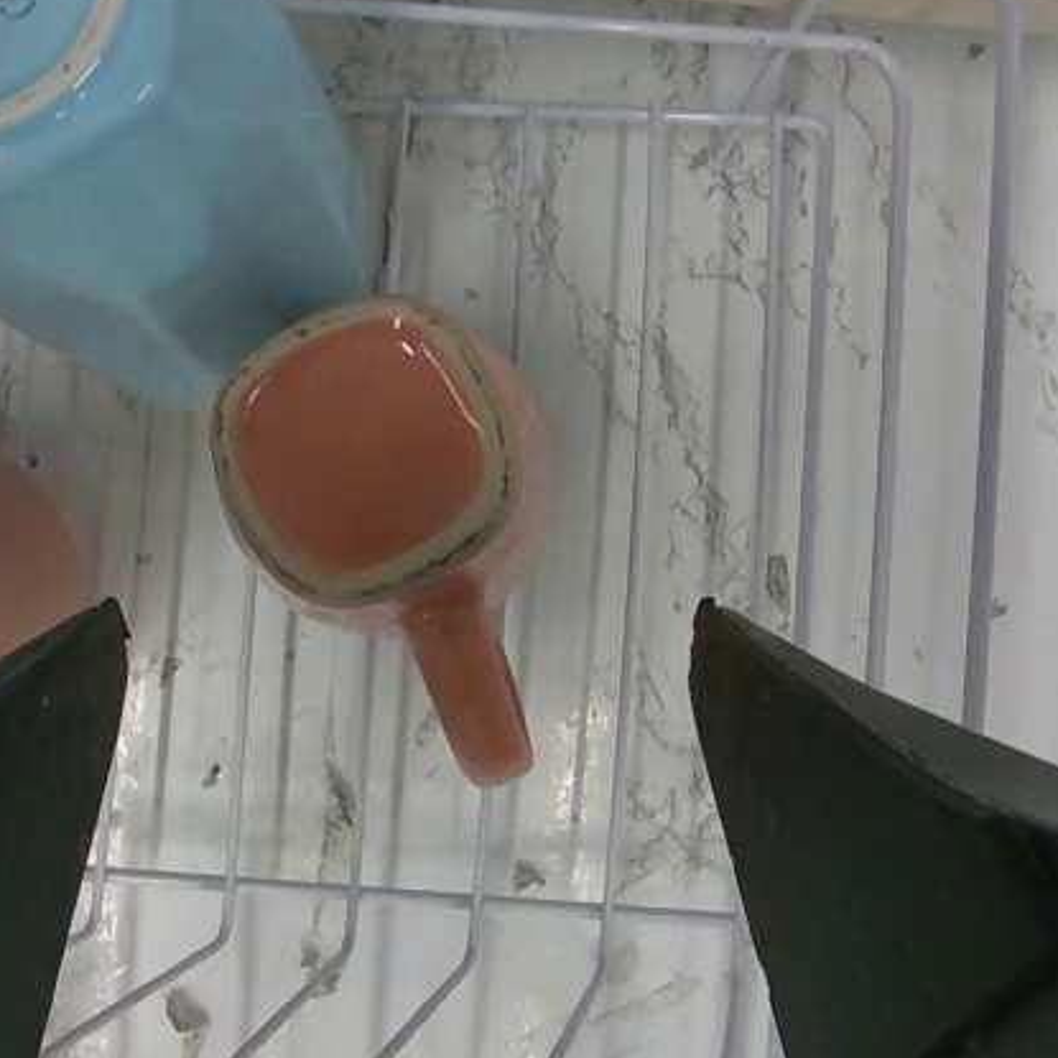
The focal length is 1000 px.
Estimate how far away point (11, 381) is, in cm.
26.0
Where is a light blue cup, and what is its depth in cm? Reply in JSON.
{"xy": [52, 82], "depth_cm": 12.9}
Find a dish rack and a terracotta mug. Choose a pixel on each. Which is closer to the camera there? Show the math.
Dish rack: at (664, 197), depth: about 26.1 cm
Terracotta mug: at (381, 442), depth: about 14.7 cm
Comparison: 14.7 < 26.1
Answer: terracotta mug
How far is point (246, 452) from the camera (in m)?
0.15
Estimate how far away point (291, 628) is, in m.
0.26
